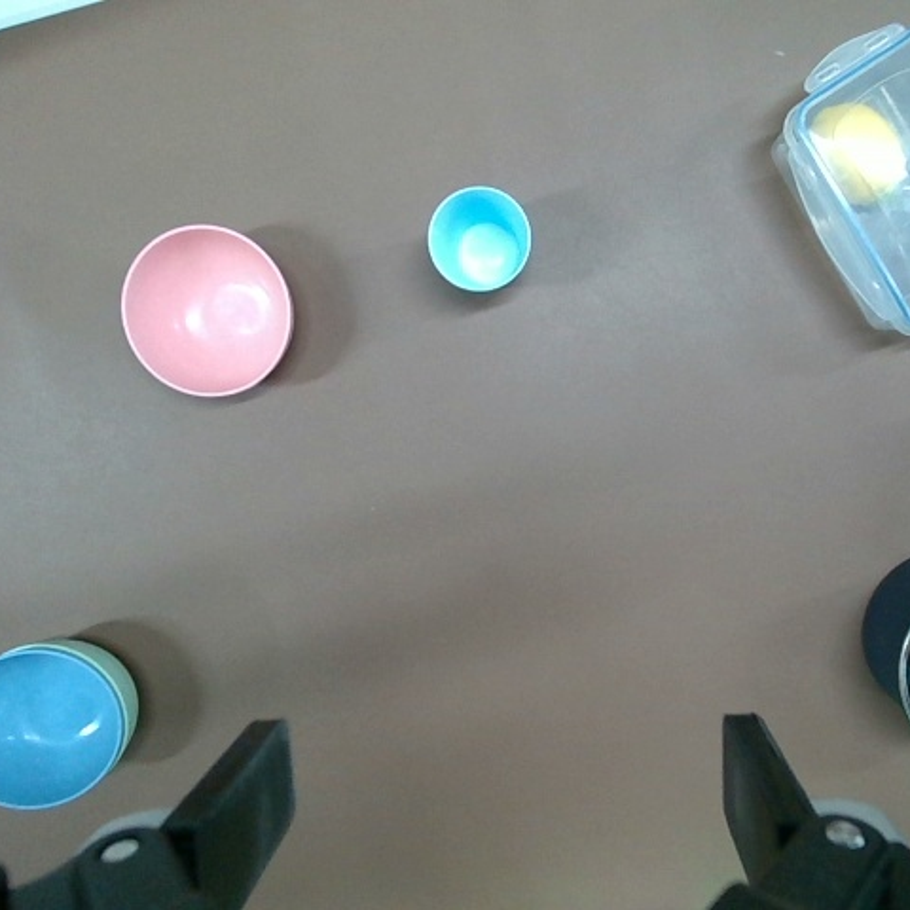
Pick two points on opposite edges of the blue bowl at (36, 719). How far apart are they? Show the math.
Actual size ≈ 13.4 cm
Opposite edges: (36, 649), (36, 808)
Size in the image = 808 − 649 = 159 px
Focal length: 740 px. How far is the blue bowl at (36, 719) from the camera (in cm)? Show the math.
Depth = focal length × actual size / size in the image = 740 × 13.4 / 159 = 62.4 cm
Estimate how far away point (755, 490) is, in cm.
65.4
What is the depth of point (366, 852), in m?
0.70
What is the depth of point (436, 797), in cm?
69.0
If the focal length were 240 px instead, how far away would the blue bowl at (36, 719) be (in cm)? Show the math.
Depth = focal length × actual size / size in the image = 240 × 13.4 / 159 = 20.2 cm
